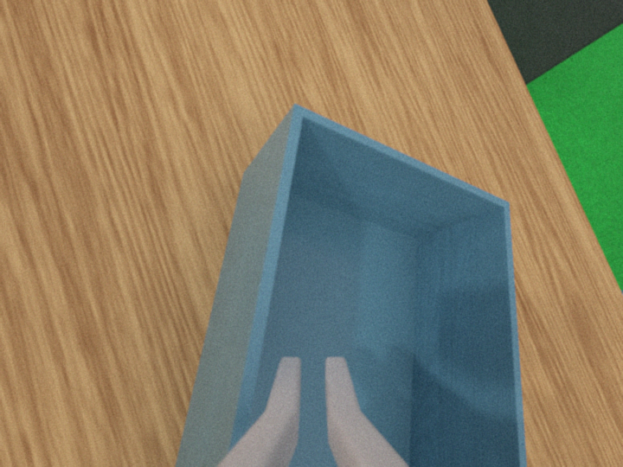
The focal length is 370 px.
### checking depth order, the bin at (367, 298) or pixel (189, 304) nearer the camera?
pixel (189, 304)

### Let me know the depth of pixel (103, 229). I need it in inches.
roughly 6.3 inches

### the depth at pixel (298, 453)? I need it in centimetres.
roughly 16.8 centimetres

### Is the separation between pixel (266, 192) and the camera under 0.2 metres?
yes

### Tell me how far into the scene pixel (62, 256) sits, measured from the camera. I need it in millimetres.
roughly 150 millimetres

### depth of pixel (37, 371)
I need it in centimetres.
roughly 13.6 centimetres

